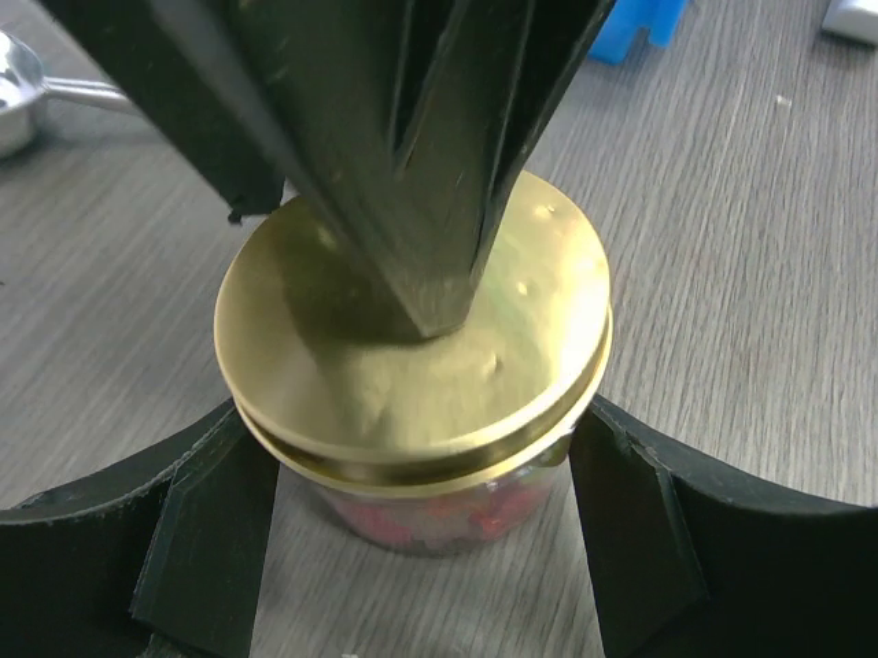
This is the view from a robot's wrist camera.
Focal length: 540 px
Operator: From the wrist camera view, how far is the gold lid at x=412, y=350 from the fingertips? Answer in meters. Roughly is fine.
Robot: approx. 0.05 meters
